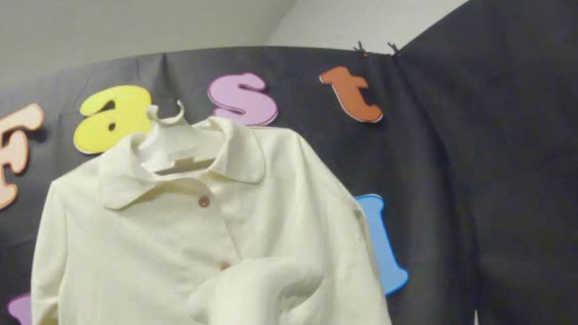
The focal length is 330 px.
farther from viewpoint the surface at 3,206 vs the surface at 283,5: The surface at 283,5.
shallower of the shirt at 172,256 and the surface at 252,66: The shirt at 172,256.
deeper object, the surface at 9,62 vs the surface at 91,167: The surface at 9,62.
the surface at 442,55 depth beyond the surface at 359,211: 662 millimeters.
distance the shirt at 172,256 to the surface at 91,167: 192 millimeters.
